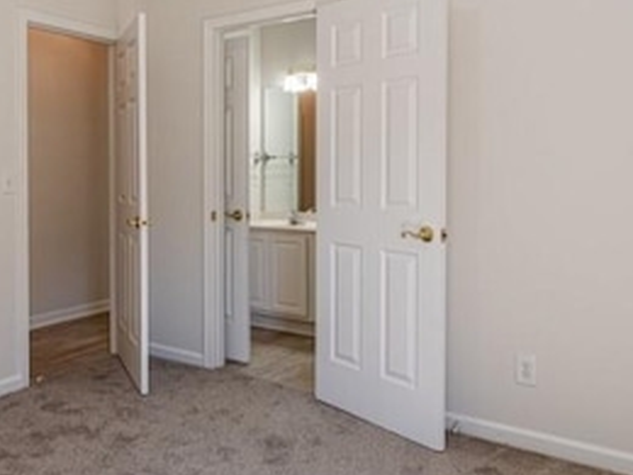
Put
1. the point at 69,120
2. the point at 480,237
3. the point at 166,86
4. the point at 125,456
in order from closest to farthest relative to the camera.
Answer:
the point at 125,456
the point at 480,237
the point at 166,86
the point at 69,120

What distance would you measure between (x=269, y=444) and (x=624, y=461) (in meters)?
1.40

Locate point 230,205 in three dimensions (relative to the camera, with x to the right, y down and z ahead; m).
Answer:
(-0.58, -0.21, 4.23)

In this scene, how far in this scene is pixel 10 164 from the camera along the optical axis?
327 centimetres

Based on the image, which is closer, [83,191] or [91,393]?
[91,393]

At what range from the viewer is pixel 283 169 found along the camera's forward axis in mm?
5588

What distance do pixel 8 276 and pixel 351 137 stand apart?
1972mm

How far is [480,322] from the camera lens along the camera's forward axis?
131 inches

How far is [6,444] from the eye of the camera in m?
2.73

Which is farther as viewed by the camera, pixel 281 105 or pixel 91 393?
pixel 281 105

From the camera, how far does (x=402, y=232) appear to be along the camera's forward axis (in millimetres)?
3205

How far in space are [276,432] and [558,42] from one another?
2118 mm

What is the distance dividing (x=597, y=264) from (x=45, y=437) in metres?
2.50

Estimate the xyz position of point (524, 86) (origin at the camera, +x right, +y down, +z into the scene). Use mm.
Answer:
(858, -675, 3134)

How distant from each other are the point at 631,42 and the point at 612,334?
1.18 metres

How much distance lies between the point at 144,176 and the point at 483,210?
169 cm

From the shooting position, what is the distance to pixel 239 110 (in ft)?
13.8

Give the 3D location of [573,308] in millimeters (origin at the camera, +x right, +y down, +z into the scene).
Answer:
(1016, 279, 3148)

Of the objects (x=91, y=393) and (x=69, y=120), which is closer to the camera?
(x=91, y=393)

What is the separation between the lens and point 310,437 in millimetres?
3167

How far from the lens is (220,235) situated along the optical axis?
4.04 meters

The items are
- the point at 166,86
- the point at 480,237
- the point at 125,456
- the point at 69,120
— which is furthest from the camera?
the point at 69,120

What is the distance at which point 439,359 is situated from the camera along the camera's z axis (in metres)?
3.13
